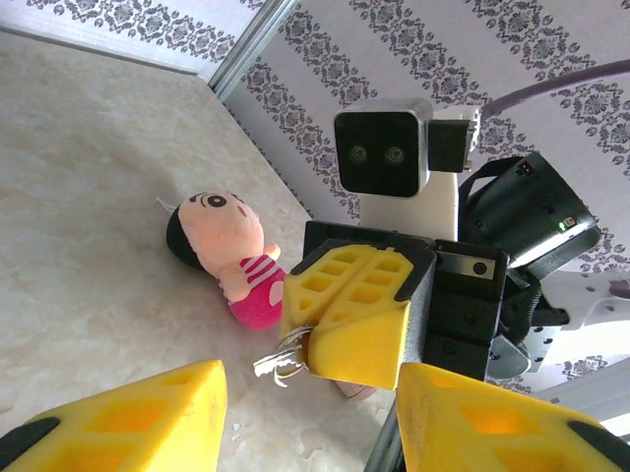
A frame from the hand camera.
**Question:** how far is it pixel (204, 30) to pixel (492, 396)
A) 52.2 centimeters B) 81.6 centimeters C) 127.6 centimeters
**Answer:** B

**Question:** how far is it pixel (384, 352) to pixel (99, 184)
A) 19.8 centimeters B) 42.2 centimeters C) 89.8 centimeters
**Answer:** B

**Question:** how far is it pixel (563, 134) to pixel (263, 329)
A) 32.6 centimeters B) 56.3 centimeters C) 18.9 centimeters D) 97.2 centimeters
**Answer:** B

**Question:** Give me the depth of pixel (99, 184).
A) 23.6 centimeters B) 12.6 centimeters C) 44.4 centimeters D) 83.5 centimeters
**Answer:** C

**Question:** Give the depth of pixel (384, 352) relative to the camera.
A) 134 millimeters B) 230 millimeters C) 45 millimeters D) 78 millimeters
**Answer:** A

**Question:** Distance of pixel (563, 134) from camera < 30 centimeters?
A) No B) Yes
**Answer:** A

